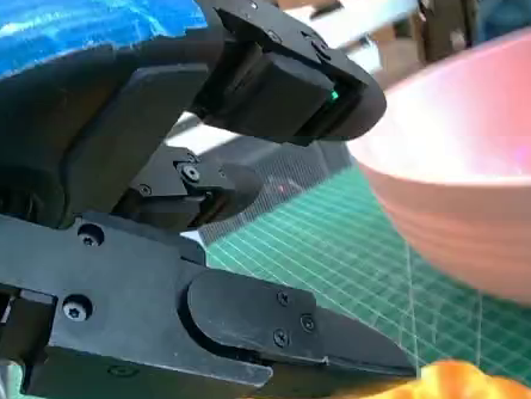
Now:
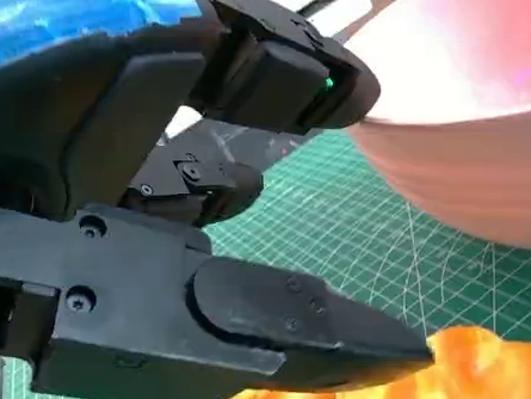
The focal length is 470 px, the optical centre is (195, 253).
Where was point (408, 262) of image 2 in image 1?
[405, 304]
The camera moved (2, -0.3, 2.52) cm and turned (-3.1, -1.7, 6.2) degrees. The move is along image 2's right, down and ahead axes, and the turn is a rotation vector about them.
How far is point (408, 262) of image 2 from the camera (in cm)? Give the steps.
Match in image 1: (405, 304)
Lens distortion: small
Corrected for the turn = (405, 304) rotated by (3.1, 1.7, -6.2) degrees = (424, 255)
Shift in x = 424 - 408 = 16 px
Pixels from centre = 424 - 195 = 229 px
Depth = (focal length · move right - pixels from centre · move ahead) / shift = (470 · 2 - 229 · 2.52) / 16 = (940 - 577.08) / 16 = 362.92 / 16 = 22.7 cm
